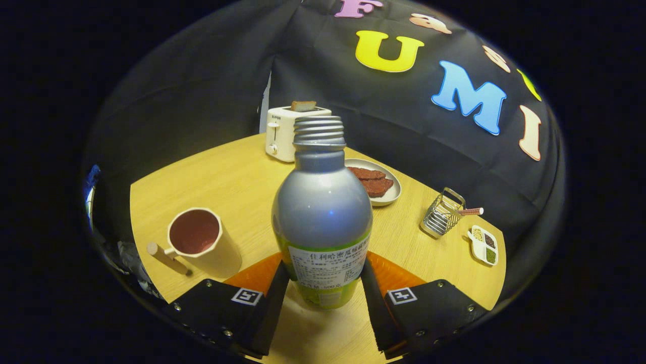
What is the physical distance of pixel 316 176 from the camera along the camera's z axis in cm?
8.3

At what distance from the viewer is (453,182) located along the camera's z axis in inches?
19.91

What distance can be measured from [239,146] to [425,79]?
2.575ft

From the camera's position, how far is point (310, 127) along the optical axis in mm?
78

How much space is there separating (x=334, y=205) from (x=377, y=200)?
0.32m

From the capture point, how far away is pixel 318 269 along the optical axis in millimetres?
87

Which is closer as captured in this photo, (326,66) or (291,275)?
(291,275)

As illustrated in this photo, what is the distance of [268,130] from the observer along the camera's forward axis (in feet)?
1.51

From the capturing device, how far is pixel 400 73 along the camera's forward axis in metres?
0.45

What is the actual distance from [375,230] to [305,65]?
3.130 ft

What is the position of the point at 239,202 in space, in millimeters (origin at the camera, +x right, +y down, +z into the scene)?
(-199, 36, 341)

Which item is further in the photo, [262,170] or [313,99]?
[313,99]

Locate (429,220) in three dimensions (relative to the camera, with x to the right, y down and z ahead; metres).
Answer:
(0.228, 0.081, 0.313)

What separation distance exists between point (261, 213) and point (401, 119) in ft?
1.99

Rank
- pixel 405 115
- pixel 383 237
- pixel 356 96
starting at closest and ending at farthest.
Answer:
pixel 383 237 < pixel 405 115 < pixel 356 96

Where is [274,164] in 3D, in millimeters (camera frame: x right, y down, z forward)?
(-159, -85, 478)

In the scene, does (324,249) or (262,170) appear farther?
(262,170)

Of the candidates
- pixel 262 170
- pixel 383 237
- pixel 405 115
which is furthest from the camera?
pixel 405 115

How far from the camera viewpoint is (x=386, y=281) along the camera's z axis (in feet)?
0.29

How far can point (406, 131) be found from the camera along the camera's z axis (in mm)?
556

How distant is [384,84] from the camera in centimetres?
50.9

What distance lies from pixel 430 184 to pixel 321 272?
2.129ft

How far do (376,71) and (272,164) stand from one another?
602 millimetres
